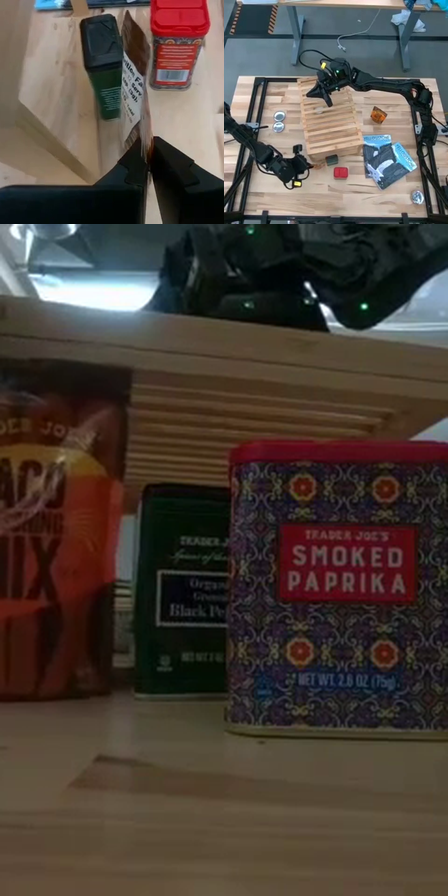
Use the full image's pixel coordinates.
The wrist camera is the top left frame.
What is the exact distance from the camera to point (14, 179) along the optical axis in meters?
0.20

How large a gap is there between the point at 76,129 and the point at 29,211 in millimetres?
188

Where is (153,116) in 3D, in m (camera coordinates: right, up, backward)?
(0.046, -0.005, -0.219)

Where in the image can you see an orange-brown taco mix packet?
(134, 81)

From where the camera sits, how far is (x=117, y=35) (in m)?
0.16

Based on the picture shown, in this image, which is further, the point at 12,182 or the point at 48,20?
the point at 48,20

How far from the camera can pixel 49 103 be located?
244 millimetres

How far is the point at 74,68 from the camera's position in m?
0.27

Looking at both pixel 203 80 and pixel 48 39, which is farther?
pixel 48 39

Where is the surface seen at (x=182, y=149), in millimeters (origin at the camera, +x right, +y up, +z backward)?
(70, -37, -197)

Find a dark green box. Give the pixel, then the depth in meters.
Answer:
(101, 62), 0.149 meters

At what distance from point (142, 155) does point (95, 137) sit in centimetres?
13.7

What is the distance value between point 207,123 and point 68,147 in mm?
149

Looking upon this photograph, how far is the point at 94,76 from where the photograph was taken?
0.514ft

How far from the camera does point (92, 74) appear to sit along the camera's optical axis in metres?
0.15

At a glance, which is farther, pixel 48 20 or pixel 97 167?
pixel 48 20

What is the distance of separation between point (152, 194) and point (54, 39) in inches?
9.80

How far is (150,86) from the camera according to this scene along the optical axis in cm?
23.7

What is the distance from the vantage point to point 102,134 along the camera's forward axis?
0.707ft
